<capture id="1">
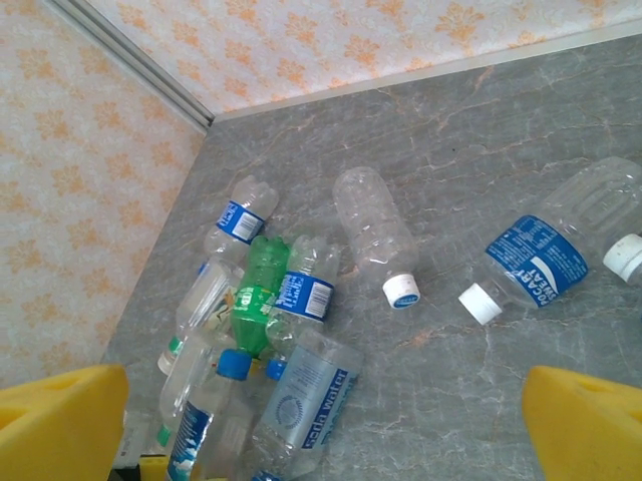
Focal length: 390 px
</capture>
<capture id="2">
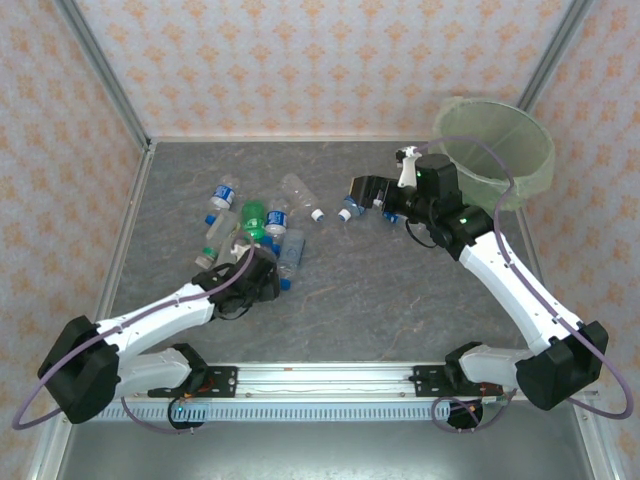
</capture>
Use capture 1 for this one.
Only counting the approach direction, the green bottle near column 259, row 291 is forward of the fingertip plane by 11.9 inches.
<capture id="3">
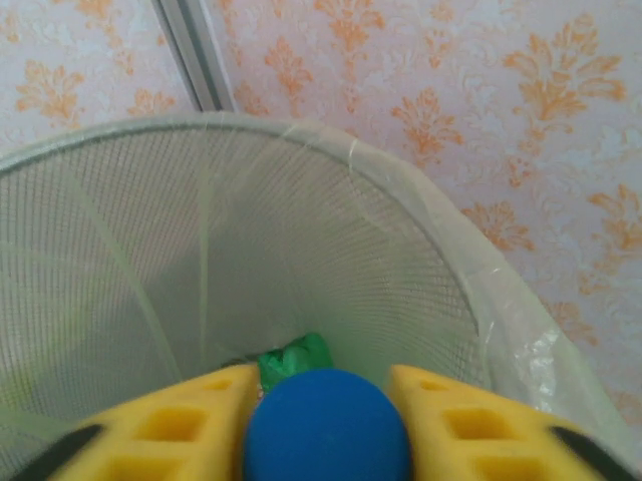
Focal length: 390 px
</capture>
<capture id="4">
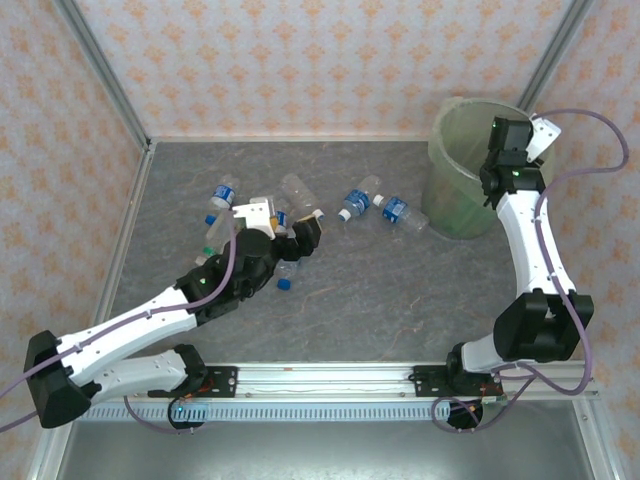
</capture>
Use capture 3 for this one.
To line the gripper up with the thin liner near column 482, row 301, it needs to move 1.7 inches right.
